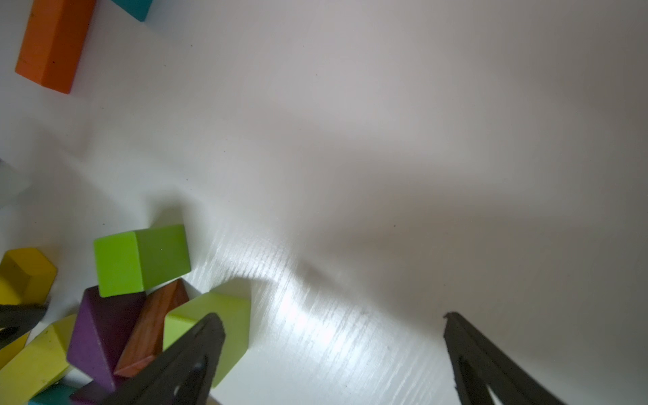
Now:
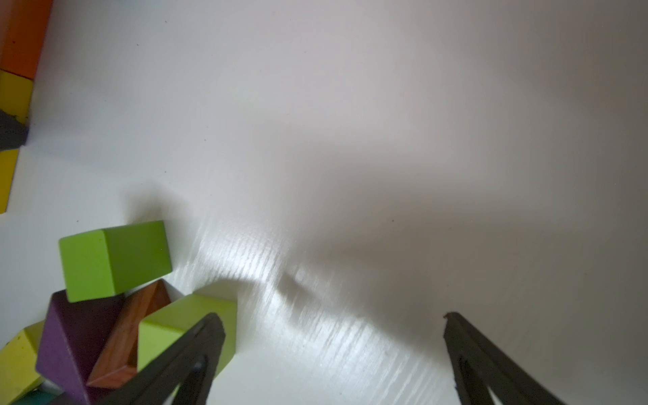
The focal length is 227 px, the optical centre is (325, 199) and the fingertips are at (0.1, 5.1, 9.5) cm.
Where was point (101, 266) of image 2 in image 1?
[131, 264]
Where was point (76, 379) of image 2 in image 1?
[104, 369]
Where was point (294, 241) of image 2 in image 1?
[305, 242]
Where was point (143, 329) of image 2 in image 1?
[168, 322]
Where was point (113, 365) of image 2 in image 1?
[139, 355]
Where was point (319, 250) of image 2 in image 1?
[328, 247]
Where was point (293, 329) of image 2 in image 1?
[303, 325]
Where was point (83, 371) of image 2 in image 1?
[111, 361]
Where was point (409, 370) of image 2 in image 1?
[410, 364]
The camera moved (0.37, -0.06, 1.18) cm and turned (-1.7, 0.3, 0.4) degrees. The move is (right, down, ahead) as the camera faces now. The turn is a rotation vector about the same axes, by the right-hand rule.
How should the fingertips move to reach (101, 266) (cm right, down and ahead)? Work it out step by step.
Same point in image 1: (131, 264)
Lens distortion: small
With the camera's turn undone = (131, 264) rotated by (1.7, -0.3, -0.4) degrees = (131, 258)
Shift in x = 131 - 101 = 30 px
Pixels from centre = 131 - 325 = -194 px
Depth = (focal length * move right - pixels from centre * move ahead) / shift = (227 * 0.37 - (-194) * 1.18) / 30 = (83.99 - (-228.92)) / 30 = 312.91 / 30 = 10.4 cm
Right of the camera ≈ -10.3 cm
Down from the camera ≈ 2.8 cm
Offset = (right, down, depth) - fingertips = (-10.3, 2.8, 10.4) - (0.1, 5.1, 9.5) = (-10.4, -2.3, 0.9) cm
Would closing now pinch that exact spot? no
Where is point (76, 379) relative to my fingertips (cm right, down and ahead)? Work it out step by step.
Same point in image 1: (104, 369)
Lens distortion: small
With the camera's turn undone = (104, 369) rotated by (1.7, -0.3, -0.4) degrees = (108, 361)
Shift in x = 108 - 76 = 32 px
Pixels from centre = 108 - 325 = -217 px
Depth = (focal length * move right - pixels from centre * move ahead) / shift = (227 * 0.37 - (-217) * 1.18) / 32 = (83.99 - (-256.06)) / 32 = 340.05 / 32 = 10.6 cm
Right of the camera ≈ -11.7 cm
Down from the camera ≈ 7.8 cm
Offset = (right, down, depth) - fingertips = (-11.7, 7.8, 10.6) - (0.1, 5.1, 9.5) = (-11.8, 2.7, 1.1) cm
Would closing now pinch that exact spot? no
